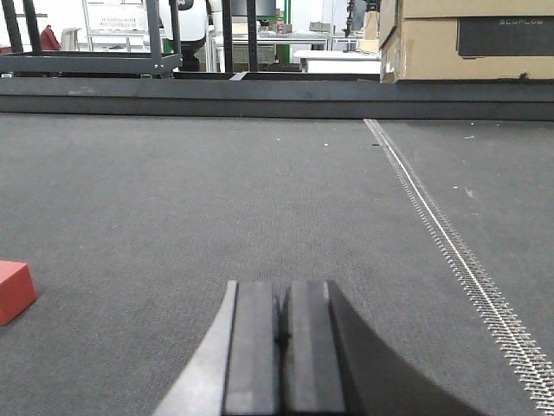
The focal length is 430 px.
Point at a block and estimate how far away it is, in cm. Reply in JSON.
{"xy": [15, 290], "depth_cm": 32.6}
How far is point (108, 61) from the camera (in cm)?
163.5
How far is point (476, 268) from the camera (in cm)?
39.3
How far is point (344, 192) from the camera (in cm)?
55.2
